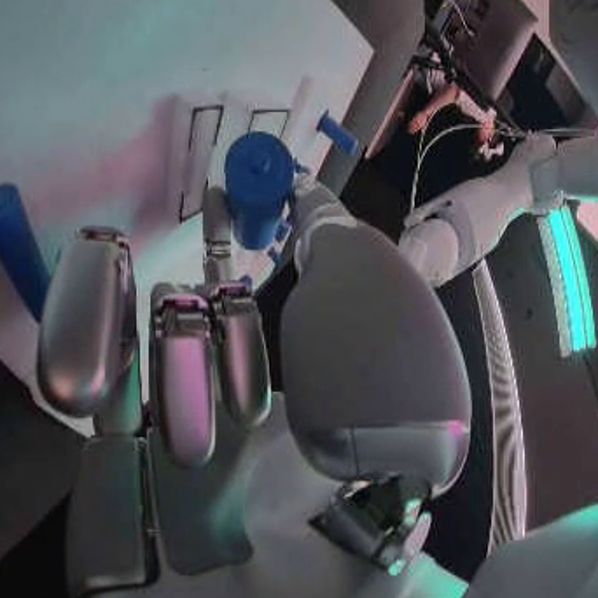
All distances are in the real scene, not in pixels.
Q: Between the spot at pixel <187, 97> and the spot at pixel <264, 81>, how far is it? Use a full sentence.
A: The 3D distance between the spot at pixel <264, 81> and the spot at pixel <187, 97> comes to 2.2 in.
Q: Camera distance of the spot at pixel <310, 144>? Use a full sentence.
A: From the lens, the spot at pixel <310, 144> is about 9.1 in away.
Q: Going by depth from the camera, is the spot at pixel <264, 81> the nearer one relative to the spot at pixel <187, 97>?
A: no
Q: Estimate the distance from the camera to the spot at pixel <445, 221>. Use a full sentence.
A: From the lens, the spot at pixel <445, 221> is about 13.5 in away.
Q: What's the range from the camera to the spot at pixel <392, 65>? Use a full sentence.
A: Looking through the camera, the spot at pixel <392, 65> is about 13.6 in away.
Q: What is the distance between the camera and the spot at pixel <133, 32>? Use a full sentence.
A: The camera sees the spot at pixel <133, 32> at a depth of 1.7 in.
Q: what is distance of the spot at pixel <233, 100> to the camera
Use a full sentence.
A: In this image, the depth of the spot at pixel <233, 100> is roughly 4.1 in.
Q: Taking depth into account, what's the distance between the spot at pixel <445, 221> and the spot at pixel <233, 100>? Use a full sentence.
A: From the spot at pixel <445, 221> to the spot at pixel <233, 100> it is 14.4 in.
